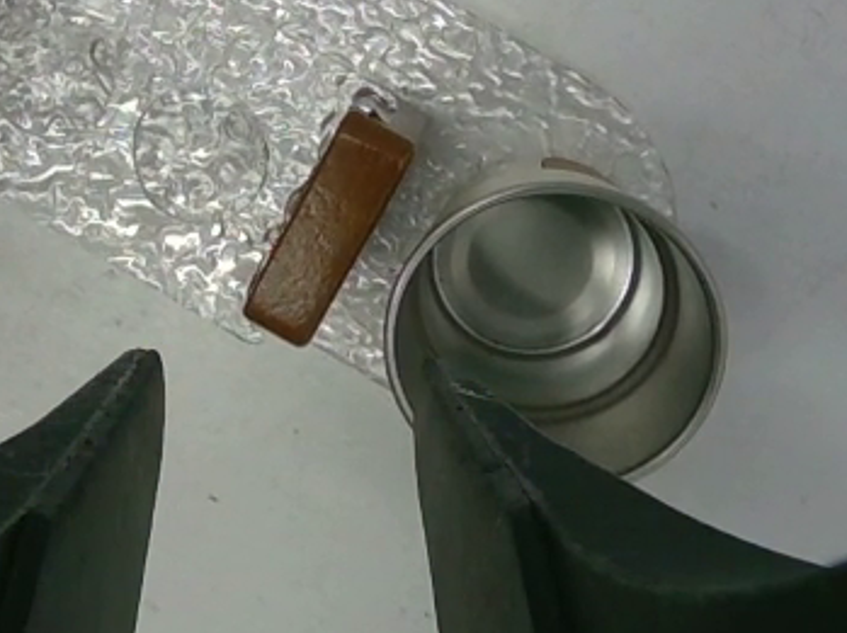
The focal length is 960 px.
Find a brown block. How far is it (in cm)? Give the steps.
Pixel: (348, 190)
Edge pixels: (270, 328), (385, 126)
Apparent size = √((385 − 270)² + (328 − 126)²) = 232 px
True size ≈ 5.7 cm
Distance = focal length × true size / apparent size = 960 × 5.7 / 232 = 23.6 cm
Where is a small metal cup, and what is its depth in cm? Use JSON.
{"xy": [559, 297], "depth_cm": 30.3}
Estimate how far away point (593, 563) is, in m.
0.069
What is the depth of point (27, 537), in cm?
7.8
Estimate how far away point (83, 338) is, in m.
0.338
